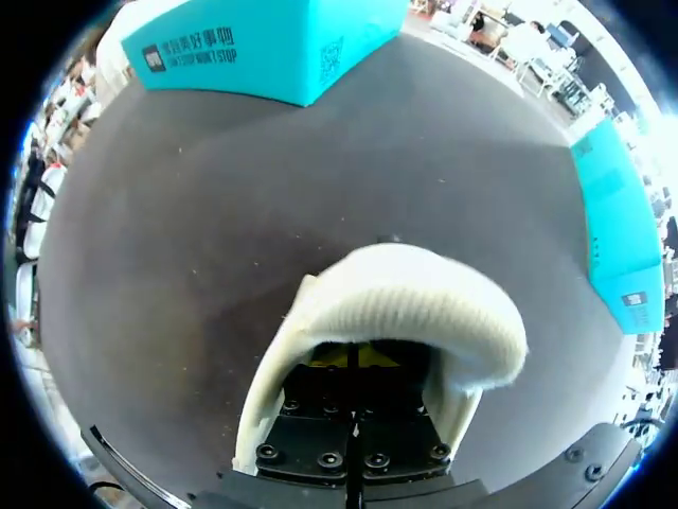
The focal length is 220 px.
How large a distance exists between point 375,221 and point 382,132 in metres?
0.09

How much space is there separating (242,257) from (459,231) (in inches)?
6.46

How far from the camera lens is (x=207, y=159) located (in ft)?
0.50

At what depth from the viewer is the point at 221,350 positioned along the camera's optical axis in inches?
4.99

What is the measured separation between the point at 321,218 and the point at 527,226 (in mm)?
201

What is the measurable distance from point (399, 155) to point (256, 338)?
179mm

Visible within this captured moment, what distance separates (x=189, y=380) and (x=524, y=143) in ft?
1.48

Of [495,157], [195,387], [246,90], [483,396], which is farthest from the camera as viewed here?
[495,157]

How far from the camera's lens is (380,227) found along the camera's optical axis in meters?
0.16

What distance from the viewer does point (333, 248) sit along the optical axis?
14.9cm

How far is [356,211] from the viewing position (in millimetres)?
156

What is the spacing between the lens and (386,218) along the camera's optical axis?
0.518ft

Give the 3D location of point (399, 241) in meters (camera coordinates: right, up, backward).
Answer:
(0.032, 0.014, -0.155)

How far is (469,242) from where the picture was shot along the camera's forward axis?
0.16 m

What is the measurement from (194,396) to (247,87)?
28.5cm

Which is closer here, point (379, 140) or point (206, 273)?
point (206, 273)

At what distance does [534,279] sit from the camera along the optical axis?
16.6 cm

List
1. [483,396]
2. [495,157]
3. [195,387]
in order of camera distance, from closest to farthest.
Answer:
[195,387] → [483,396] → [495,157]

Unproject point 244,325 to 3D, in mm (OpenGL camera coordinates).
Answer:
(-74, -43, -133)

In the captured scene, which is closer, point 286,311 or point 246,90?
point 286,311

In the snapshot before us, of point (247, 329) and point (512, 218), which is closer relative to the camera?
point (247, 329)

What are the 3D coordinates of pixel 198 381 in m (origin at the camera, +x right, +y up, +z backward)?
(-0.116, -0.090, -0.119)

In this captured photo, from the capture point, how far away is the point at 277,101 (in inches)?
6.71
